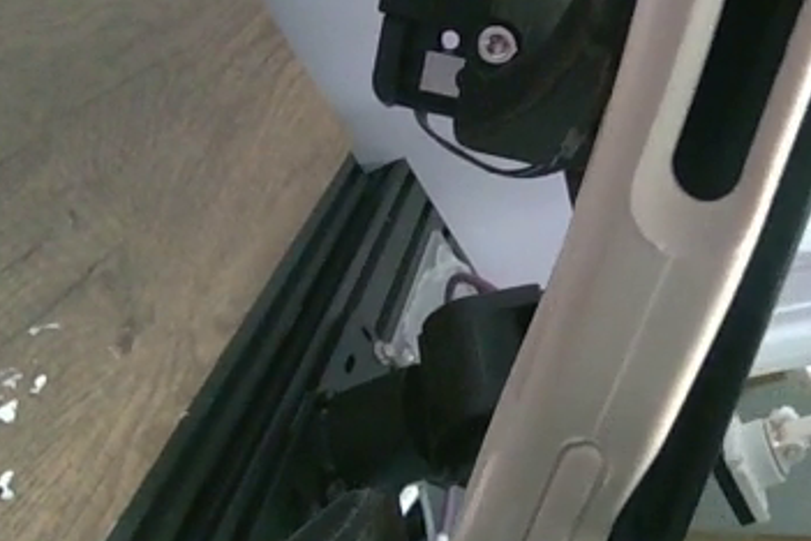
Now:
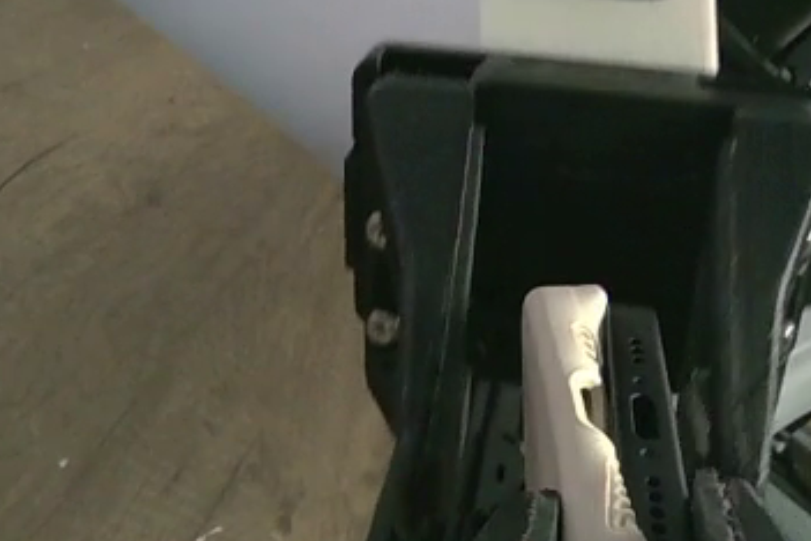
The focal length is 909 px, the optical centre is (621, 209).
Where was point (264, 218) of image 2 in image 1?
[186, 27]
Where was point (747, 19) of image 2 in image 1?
out of view
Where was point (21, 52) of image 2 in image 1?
out of view
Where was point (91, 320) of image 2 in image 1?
out of view
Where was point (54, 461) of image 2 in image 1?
out of view
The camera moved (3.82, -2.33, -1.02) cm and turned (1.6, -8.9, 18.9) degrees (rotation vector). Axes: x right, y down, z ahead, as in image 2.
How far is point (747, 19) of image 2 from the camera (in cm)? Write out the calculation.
Same point in image 1: out of view, so can't triangulate
Estimated depth ≈ 24.3 cm
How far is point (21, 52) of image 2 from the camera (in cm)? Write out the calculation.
Same point in image 1: out of view, so can't triangulate
Estimated depth ≈ 53.1 cm
